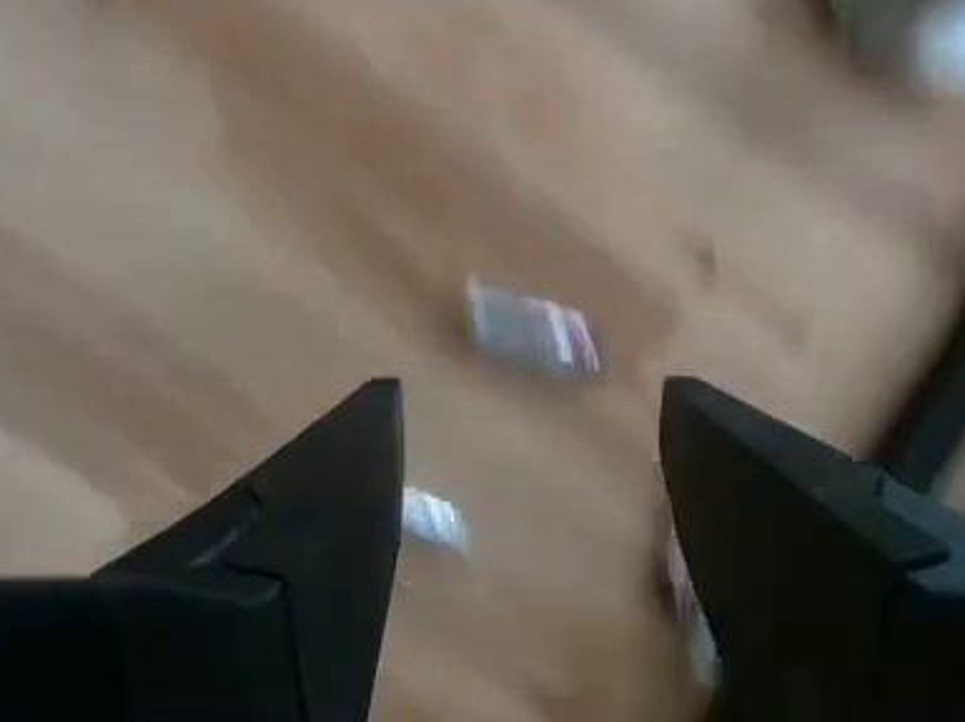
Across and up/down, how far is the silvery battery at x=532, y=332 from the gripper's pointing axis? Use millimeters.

Go 11 millimeters to the right and 59 millimeters down.

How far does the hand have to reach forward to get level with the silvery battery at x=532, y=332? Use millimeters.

I'd say 154 millimeters.

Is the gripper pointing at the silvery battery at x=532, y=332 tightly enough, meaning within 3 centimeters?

Nope

